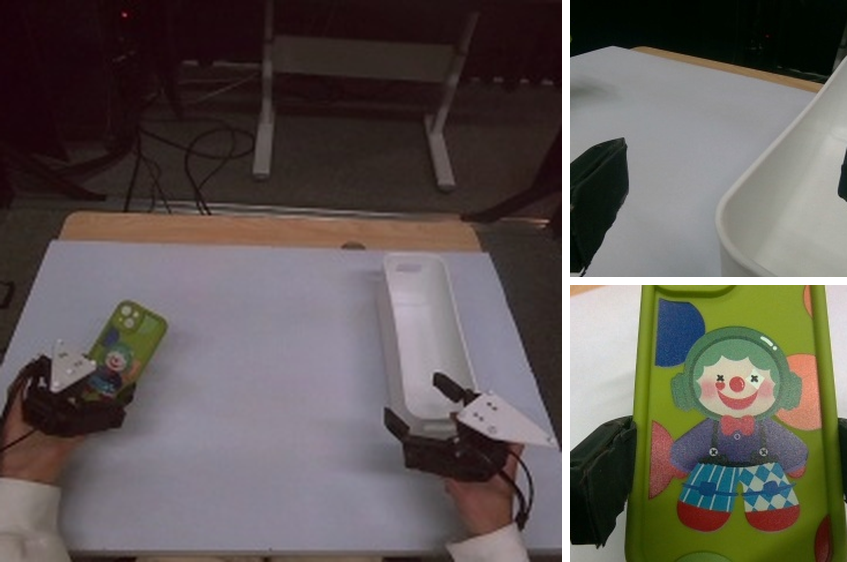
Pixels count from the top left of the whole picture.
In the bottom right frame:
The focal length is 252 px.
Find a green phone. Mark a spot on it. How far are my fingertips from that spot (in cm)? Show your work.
Where the fingertips would meet: pixel (731, 440), depth ≈ 11.4 cm
Green phone: pixel (736, 423), depth ≈ 8.4 cm
Ahead = object depth - fingertip depth = 8.4 - 11.4 = -3.0 cm
Right of the fingertips ≈ -0.1 cm
Down from the fingertips ≈ -0.7 cm
Straight-line distance = √(ahead² + right² + down²) = √((-3.0)² + (-0.1)² + (-0.7)²) = 3.1 cm
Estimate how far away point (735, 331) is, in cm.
9.0
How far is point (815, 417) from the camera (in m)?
0.084
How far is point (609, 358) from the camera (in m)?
0.227
